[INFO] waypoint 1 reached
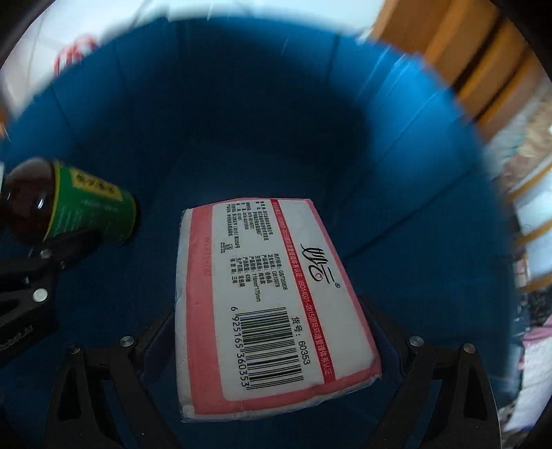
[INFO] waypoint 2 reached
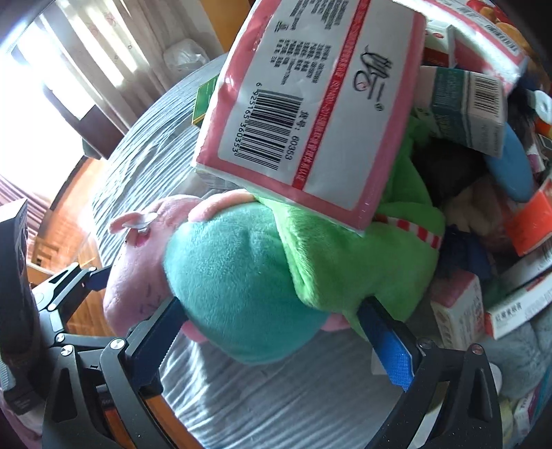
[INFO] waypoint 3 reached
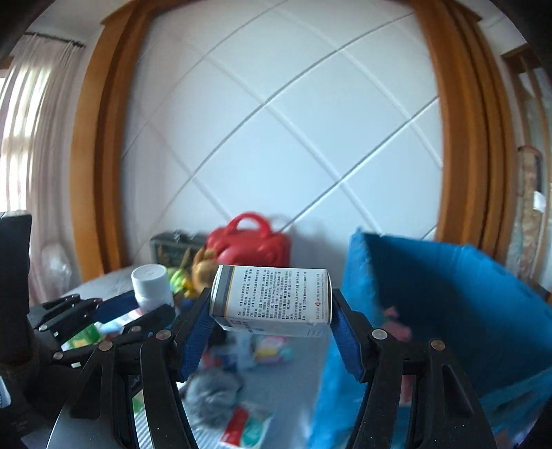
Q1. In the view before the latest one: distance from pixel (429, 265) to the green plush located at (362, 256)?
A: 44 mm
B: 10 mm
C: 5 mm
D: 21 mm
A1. A

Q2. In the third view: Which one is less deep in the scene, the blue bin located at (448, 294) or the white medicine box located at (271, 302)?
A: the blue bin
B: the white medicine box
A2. B

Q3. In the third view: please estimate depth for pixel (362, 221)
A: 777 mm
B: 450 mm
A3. A

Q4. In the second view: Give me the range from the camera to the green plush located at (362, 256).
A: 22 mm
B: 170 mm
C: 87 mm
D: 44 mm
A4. C

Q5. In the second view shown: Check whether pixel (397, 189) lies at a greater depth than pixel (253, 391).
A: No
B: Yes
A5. A

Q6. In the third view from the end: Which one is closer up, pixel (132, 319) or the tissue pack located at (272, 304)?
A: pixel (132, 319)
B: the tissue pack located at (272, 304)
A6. B

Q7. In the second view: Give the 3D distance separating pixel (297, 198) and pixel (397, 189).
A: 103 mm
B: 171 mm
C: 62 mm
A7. C

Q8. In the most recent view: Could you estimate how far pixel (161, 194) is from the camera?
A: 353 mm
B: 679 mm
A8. B

